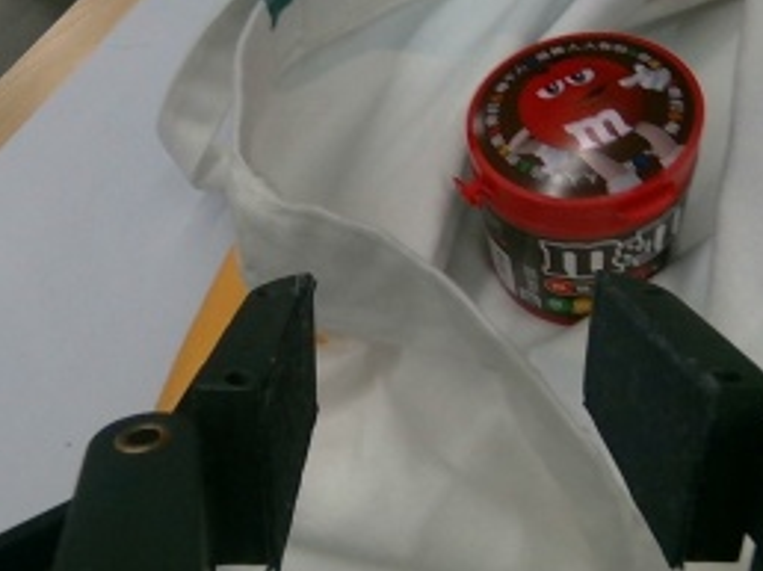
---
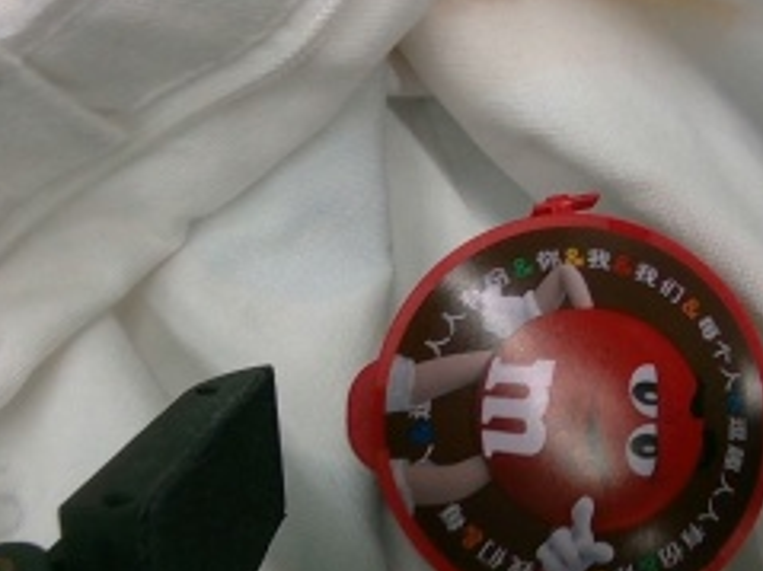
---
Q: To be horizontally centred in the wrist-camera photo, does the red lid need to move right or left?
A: Left
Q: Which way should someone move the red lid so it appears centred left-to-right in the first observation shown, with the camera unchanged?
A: Left
